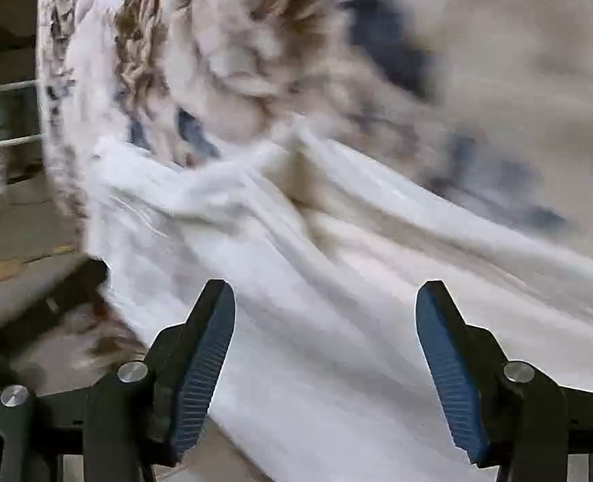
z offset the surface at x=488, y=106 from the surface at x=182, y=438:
2.3 inches
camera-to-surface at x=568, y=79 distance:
4.2 inches
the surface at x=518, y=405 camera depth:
2.7 inches
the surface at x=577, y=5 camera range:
3.7 inches
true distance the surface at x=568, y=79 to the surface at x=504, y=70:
1.0 inches
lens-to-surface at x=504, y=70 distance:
4.9 inches
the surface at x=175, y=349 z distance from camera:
3.6 inches
